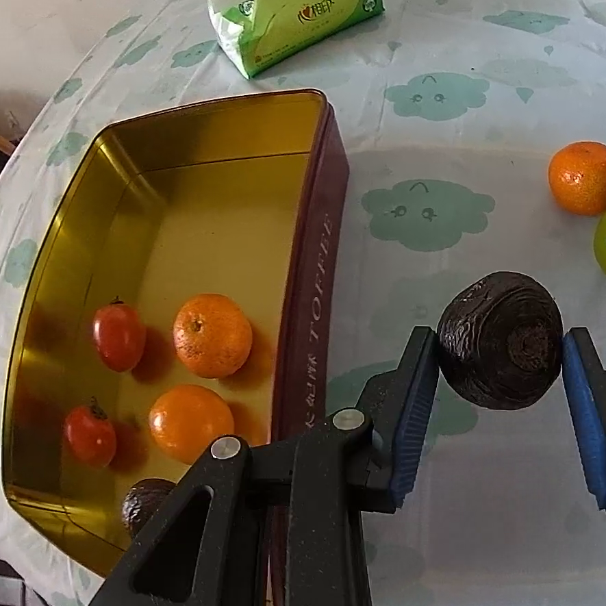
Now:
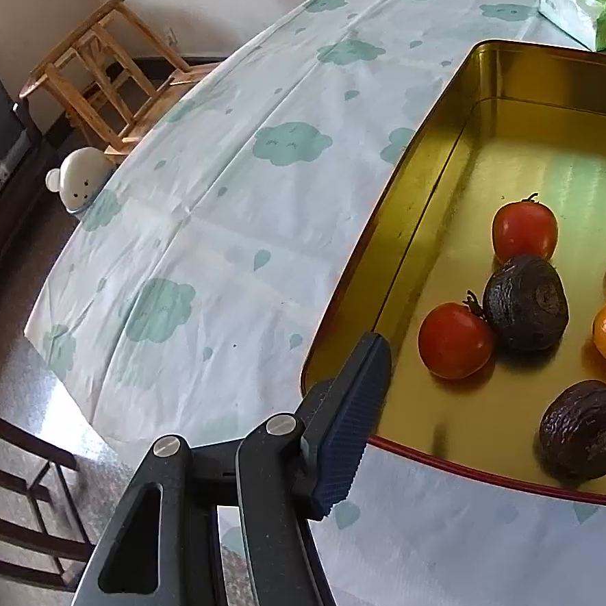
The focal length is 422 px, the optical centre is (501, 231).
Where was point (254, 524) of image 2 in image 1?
on the gripper
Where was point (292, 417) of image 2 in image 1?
on the gripper
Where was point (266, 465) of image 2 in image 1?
on the gripper
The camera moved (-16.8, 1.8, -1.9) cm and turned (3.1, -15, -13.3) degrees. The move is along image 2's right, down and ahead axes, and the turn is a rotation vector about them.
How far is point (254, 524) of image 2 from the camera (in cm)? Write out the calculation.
Match in image 1: it moves with the camera, so can't triangulate
Depth by eye ≈ 4.5 cm
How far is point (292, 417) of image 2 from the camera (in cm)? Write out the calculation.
Match in image 1: it moves with the camera, so can't triangulate
Depth by eye ≈ 7.4 cm
